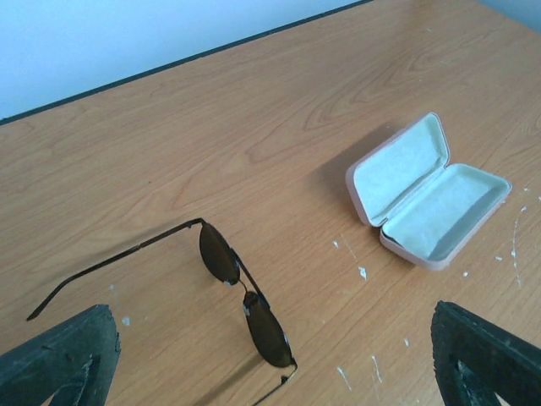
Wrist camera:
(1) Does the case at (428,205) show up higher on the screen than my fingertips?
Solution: Yes.
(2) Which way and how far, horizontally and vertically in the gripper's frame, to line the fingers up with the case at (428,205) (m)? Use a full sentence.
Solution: The alignment correction needed for the case at (428,205) in the gripper's frame is 0.170 m to the right and 0.079 m down.
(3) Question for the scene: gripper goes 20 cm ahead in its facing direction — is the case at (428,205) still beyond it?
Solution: yes
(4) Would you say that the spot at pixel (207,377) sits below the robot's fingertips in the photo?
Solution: Yes.
